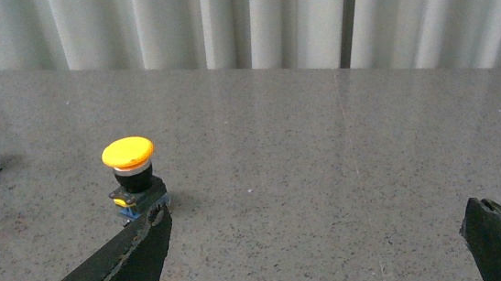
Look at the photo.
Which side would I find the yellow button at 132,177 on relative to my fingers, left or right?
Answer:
left
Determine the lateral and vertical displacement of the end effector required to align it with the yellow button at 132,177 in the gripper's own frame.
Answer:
left: 12.3 centimeters / down: 10.7 centimeters
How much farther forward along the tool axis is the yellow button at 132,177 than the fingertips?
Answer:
~15.5 centimeters
